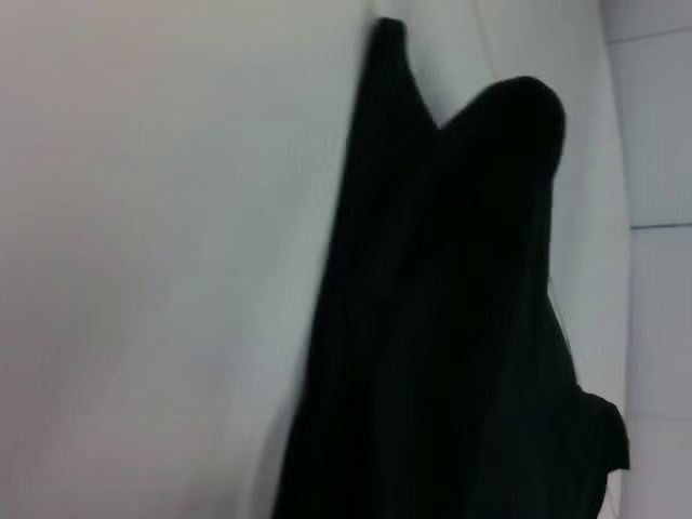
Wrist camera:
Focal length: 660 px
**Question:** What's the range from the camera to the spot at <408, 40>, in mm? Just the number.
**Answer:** 298

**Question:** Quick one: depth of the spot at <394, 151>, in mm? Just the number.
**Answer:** 273

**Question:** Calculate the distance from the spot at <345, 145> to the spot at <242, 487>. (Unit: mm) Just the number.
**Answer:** 123

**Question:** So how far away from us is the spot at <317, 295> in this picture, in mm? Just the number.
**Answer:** 218

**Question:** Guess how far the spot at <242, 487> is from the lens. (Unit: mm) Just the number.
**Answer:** 178

